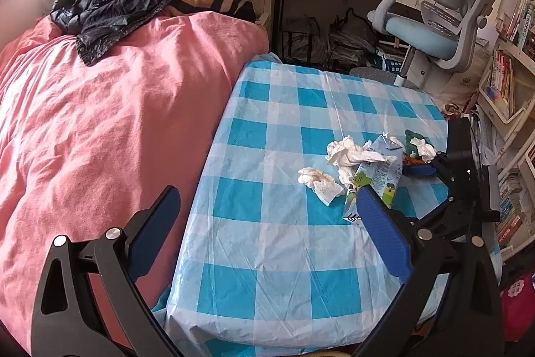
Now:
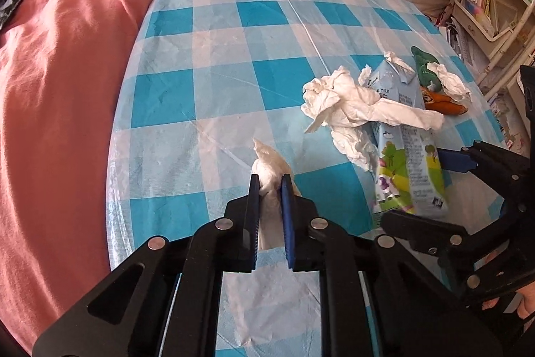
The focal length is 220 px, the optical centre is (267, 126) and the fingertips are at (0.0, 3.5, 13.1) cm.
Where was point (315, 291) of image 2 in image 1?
[308, 247]
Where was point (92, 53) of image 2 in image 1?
[204, 95]
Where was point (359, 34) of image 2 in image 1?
[372, 119]
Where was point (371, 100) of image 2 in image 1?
[361, 150]
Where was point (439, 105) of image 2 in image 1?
[414, 166]
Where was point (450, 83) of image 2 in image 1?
[422, 149]
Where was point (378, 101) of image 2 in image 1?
[364, 150]
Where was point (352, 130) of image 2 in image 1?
[350, 169]
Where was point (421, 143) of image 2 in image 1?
[385, 180]
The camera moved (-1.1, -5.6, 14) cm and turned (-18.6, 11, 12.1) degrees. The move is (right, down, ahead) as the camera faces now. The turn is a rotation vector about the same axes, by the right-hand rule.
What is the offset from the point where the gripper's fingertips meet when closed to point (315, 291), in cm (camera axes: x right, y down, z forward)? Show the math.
In image 1: (308, 247)
Lens distortion: too large to triangulate
Depth ≈ 10.9 cm
Right of the camera ≈ 3.1 cm
Down from the camera ≈ 10.6 cm
Offset = (right, down, depth) - fingertips = (3.1, 10.6, 10.9) - (0.0, 3.5, 13.1) = (3.1, 7.1, -2.2) cm
Would the fingertips close on that exact spot? no
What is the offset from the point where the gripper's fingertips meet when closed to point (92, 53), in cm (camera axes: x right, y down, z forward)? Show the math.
In image 1: (204, 95)
Lens distortion: too large to triangulate
Depth ≈ 16.2 cm
Right of the camera ≈ -17.9 cm
Down from the camera ≈ -7.4 cm
Offset = (right, down, depth) - fingertips = (-17.9, -7.4, 16.2) - (0.0, 3.5, 13.1) = (-17.9, -10.9, 3.1) cm
Would the fingertips close on that exact spot? no
